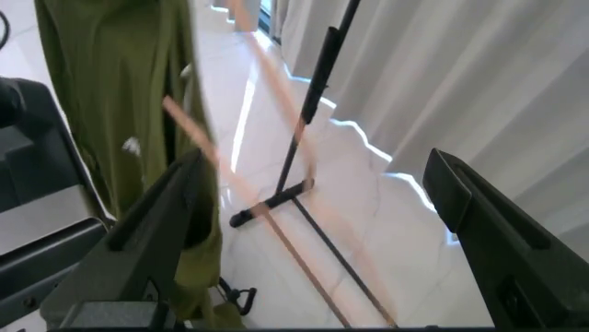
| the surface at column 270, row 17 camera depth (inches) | 73.1 |
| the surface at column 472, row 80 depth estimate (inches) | 42.5 |
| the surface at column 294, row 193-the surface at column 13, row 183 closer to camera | surface at column 13, row 183 |
